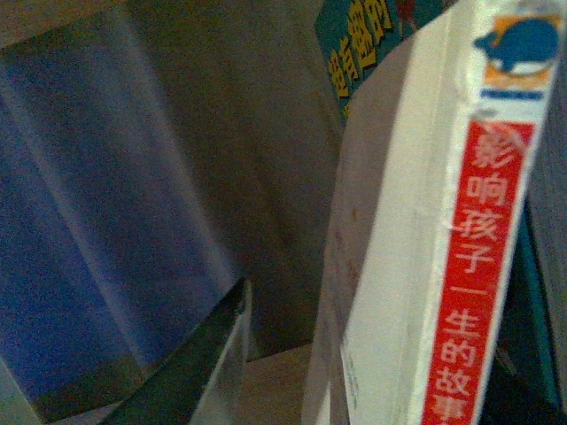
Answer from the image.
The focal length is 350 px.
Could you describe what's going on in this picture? A white book stands upright on the right, with its spine showing Chinese characters in a vertical strip. Behind it is a teal surface with yellow characters, and the background is a dim, bluish-grey panel. A dark, blurry shape, probably part of the gripper, pokes in from the bottom.
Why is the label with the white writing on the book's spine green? That label is actually red, not green.
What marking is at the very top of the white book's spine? A blue animal-like shape on orange
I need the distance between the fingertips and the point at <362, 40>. Around 12 centimetres
